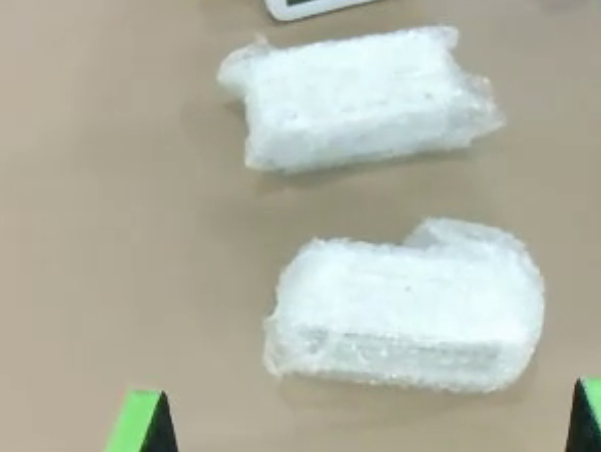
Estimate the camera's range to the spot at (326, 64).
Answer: Approximately 516 millimetres
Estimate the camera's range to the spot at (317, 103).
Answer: Approximately 499 millimetres
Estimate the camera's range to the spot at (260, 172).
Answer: Approximately 535 millimetres
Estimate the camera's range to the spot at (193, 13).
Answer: Approximately 619 millimetres
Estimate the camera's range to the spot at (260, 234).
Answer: Approximately 512 millimetres
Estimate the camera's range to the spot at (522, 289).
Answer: Approximately 394 millimetres
